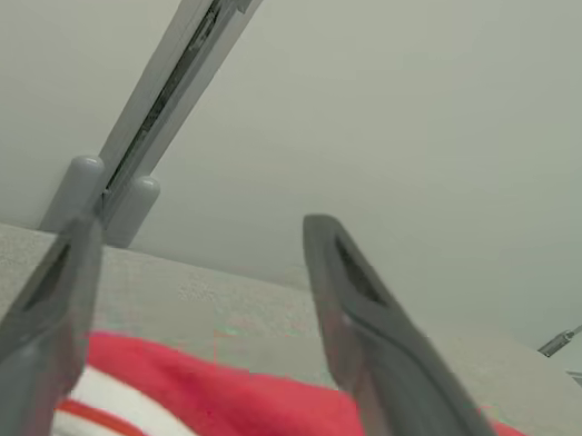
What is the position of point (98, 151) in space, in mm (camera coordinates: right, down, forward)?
(-222, -77, 604)

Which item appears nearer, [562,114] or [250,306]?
[250,306]

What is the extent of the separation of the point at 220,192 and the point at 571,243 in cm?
64.8

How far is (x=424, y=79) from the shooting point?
67.2 centimetres

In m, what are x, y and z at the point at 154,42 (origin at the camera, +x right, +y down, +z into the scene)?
(-0.140, -0.181, 0.538)

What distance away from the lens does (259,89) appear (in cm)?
61.3

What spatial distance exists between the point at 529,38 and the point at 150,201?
19.59 inches

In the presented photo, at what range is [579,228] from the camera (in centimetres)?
97.3

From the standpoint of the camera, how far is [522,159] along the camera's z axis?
82.0cm

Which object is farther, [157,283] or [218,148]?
[218,148]

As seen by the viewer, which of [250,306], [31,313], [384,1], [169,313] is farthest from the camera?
[384,1]

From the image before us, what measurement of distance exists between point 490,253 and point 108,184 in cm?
63.8

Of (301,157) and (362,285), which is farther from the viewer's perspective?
(301,157)

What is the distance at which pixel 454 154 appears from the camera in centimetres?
77.3

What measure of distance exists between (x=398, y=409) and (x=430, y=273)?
89.8cm

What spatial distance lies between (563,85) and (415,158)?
20.9 cm

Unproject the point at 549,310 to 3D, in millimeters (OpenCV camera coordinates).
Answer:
(502, 181, 1142)

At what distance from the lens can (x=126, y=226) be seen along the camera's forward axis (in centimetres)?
66.7

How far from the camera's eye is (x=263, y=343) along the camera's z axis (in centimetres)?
35.7

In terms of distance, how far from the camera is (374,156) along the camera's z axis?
2.407 feet

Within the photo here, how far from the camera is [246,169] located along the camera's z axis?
0.684 metres

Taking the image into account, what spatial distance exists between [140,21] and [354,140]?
0.311 metres

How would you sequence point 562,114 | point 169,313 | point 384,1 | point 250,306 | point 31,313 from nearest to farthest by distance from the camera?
point 31,313 < point 169,313 < point 250,306 < point 384,1 < point 562,114
